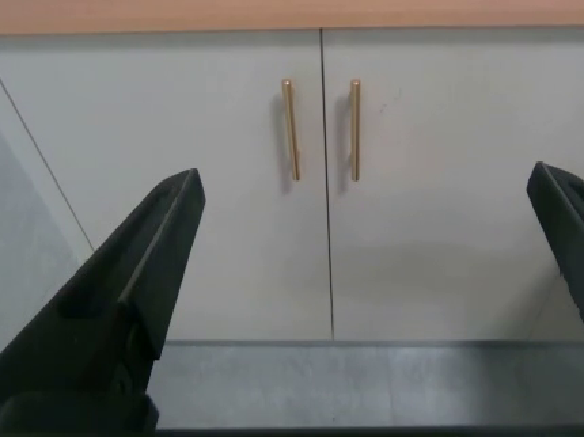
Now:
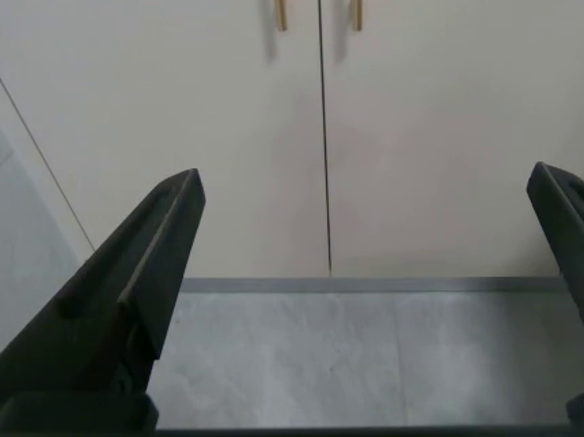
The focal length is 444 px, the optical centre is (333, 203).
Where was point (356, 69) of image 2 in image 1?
[355, 199]
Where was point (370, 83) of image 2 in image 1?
[366, 208]
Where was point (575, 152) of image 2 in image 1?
[535, 253]
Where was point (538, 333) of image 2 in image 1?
[511, 385]
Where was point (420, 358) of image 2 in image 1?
[409, 409]
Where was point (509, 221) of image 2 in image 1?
[484, 301]
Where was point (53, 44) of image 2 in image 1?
[111, 180]
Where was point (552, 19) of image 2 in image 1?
[511, 167]
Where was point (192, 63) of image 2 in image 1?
[222, 193]
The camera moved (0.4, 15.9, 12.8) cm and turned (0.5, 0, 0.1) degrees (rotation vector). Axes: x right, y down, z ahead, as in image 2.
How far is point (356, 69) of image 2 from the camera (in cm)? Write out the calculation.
Match in image 1: (355, 199)
Lens distortion: small
Corrected for the turn = (355, 199) rotated by (-0.5, 0, -0.1) degrees = (355, 203)
Parallax in y = 203 - 69 = 134 px
Pixels from centre = 203 - 203 = 0 px
Depth = (focal length · move down - pixels from centre · move ahead) / parallax = (444 · 15.9 - 0 · 12.8) / 134 = (7059.6 - 0) / 134 = 7059.6 / 134 = 52.7 cm
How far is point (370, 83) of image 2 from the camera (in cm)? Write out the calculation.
Match in image 1: (366, 208)
Lens distortion: small
Corrected for the turn = (366, 208) rotated by (-0.5, 0, -0.1) degrees = (366, 212)
Parallax in y = 212 - 83 = 129 px
Pixels from centre = 212 - 203 = 9 px
Depth = (focal length · move down - pixels from centre · move ahead) / parallax = (444 · 15.9 - 9 · 12.8) / 129 = (7059.6 - 115.2) / 129 = 6944.4 / 129 = 53.8 cm
